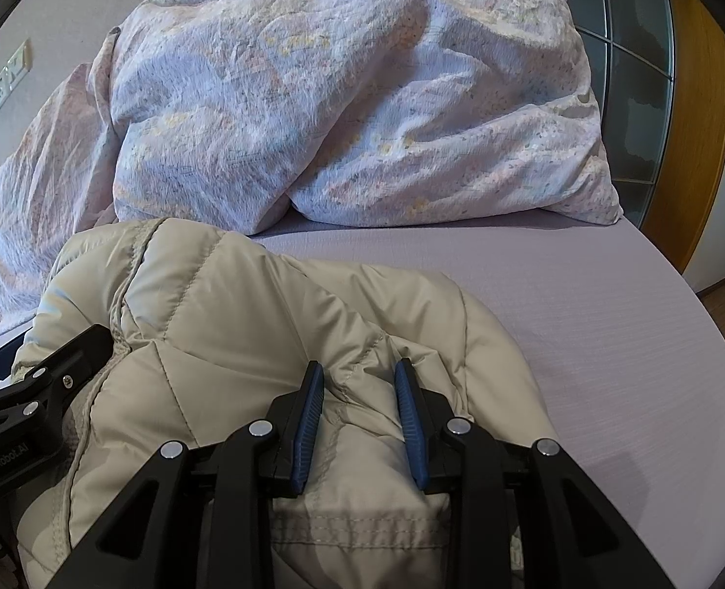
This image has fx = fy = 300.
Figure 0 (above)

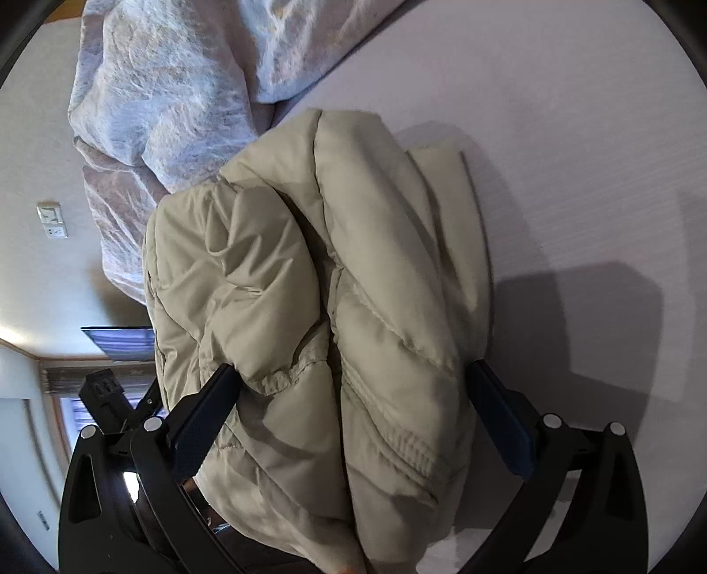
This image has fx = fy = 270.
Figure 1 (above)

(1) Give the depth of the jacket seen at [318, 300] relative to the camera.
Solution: 0.111 m.
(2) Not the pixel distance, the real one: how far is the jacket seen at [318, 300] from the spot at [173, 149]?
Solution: 0.308 m.
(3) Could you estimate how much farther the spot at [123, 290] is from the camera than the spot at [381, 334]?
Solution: 0.534 m.
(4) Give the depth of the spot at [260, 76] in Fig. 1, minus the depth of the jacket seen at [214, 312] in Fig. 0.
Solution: 0.094 m.
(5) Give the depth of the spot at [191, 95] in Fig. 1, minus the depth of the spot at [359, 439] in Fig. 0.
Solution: 0.101 m.
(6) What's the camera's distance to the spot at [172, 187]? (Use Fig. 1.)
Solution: 0.317 m.
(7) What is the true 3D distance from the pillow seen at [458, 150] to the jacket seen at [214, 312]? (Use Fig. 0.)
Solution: 0.215 m.
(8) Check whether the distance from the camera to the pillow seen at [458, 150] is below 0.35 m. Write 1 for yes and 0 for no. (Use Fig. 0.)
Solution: 1
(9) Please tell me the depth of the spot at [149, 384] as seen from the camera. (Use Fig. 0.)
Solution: 0.081 m.
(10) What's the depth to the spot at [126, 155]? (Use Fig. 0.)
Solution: 0.220 m.
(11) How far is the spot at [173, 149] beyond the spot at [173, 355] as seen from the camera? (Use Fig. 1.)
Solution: 0.129 m.
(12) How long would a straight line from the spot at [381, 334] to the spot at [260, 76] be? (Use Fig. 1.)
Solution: 0.267 m.
